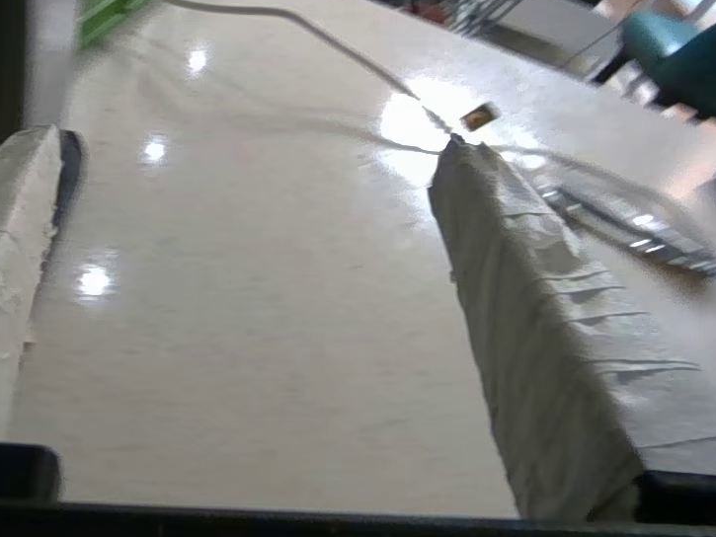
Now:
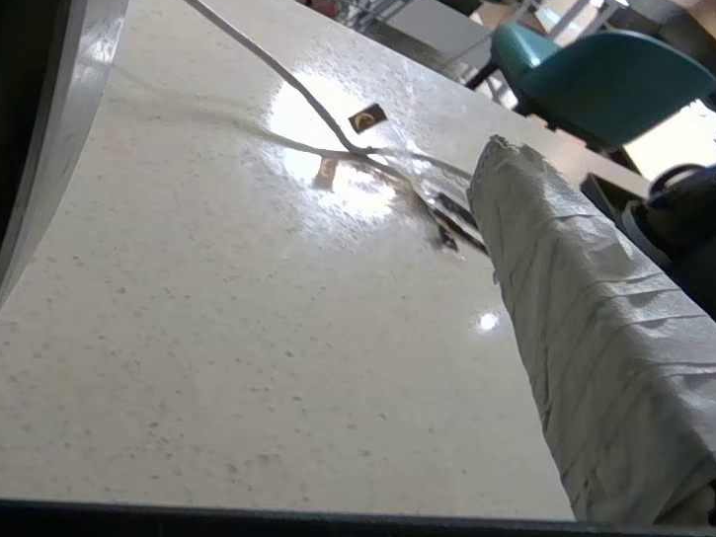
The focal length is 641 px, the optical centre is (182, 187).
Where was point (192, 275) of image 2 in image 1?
[318, 266]
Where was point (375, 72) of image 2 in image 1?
[486, 74]
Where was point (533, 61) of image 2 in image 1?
[669, 49]
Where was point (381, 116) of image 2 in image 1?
[493, 115]
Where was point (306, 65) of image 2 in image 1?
[416, 72]
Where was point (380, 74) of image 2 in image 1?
[491, 75]
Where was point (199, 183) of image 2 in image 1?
[320, 185]
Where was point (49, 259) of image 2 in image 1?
[195, 253]
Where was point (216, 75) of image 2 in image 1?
[328, 88]
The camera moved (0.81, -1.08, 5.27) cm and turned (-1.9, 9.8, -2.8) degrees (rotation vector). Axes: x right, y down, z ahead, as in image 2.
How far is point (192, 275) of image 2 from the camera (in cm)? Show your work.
Match in image 1: (318, 266)
Lens distortion: small
With the camera's turn undone = (318, 266) rotated by (1.9, -9.8, 2.8) degrees = (203, 247)
Disparity in y = 247 - 275 = -28 px
Pixels from centre = 247 - 187 = 60 px
Depth = (focal length · move down - pixels from centre · move ahead) / disparity = (641 · (-1.08) - 60 · 5.27) / (-28) = (-692.28 - 316.2) / (-28) = -1008.48 / (-28) = 36.0 cm
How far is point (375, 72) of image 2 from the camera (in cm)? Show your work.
Match in image 1: (486, 74)
Lens distortion: small
With the camera's turn undone = (486, 74) rotated by (1.9, -9.8, 2.8) degrees = (367, 71)
Disparity in x = 367 - 375 = -8 px, too small to triangulate
Estimated depth ≈ 64.5 cm
